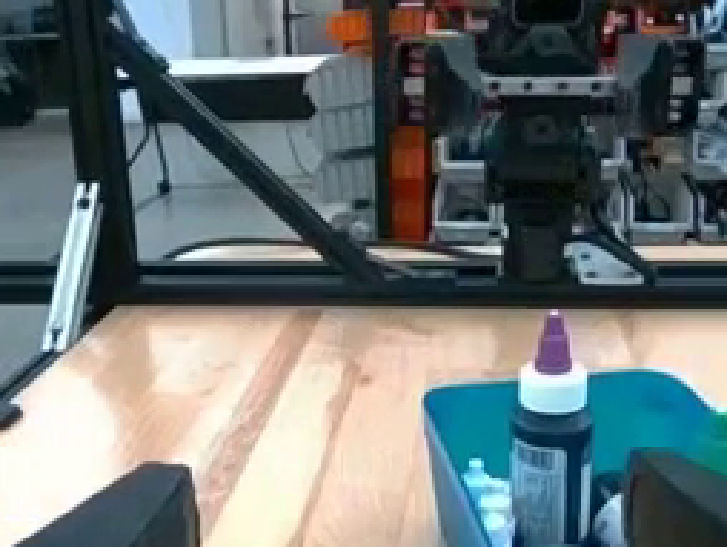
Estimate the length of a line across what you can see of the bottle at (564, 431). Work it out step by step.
Physical span ≈ 2.8 cm
Edge pixels: (515, 433), (592, 430)
Span in pixels = sqrt((592 - 515)^2 + (433 - 430)^2) = 77 px
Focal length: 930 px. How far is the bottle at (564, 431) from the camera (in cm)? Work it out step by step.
Distance = focal length * physical span / span in pixels = 930 * 2.8 / 77 = 33.8 cm
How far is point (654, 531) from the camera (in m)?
0.098
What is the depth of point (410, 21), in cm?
245.8
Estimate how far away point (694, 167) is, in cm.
216.7
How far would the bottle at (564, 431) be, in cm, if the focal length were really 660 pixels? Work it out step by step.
Distance = focal length * physical span / span in pixels = 660 * 2.8 / 77 = 24.0 cm
